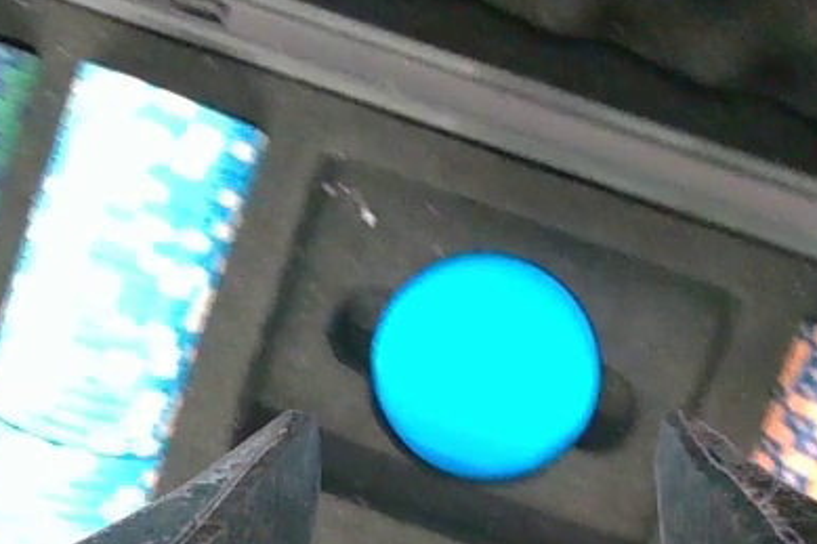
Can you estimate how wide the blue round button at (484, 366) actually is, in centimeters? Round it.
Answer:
5 centimeters
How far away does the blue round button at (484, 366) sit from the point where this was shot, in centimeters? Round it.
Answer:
20 centimeters
